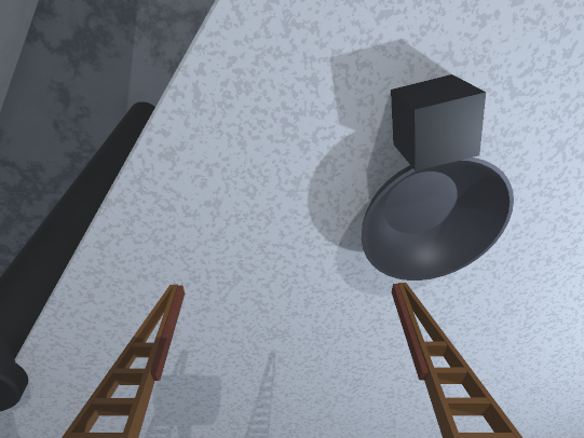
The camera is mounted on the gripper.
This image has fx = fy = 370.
### Is the camera closer to the bowl at <436, 219> than to the cube at <437, 121>? (yes/no)
no

### Which of these is closer to the viewer: the surface at <230, 206> or the surface at <538, 288>?
surface at <230, 206>

### I'm wondering how far the cube at <437, 121> is from the bowl at <436, 219>. Measure in centimetres. Just the number.
12.1

